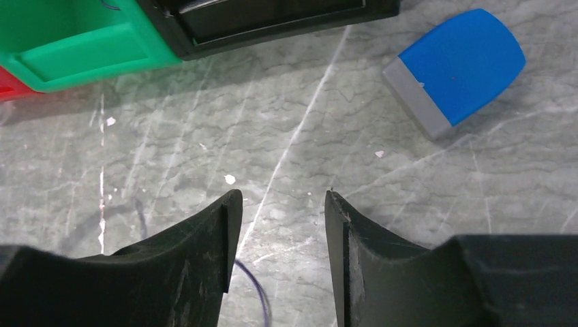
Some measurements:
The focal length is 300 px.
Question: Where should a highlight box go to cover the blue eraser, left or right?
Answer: right

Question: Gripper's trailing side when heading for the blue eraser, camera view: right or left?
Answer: left

